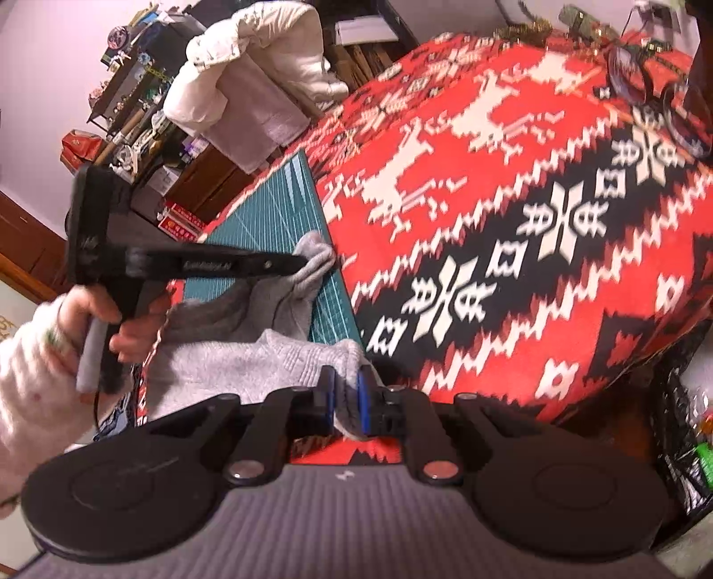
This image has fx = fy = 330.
<question>What's farther from the viewpoint: the white jacket at <289, 44> or the grey knitted garment at <249, 356>?</question>
<answer>white jacket</answer>
<question>The spot at pixel <252, 31> vs the spot at pixel <512, 162>: is the first one farther from the camera?</question>
<answer>Yes.</answer>
<question>The spot at pixel <80, 373> — depth, in metres? Number only.</question>
<answer>0.184</answer>
<question>Tell me how far into the scene the spot at pixel <129, 112> sits, measured from the camera. (in metres) Number only.</question>
<answer>1.519</answer>
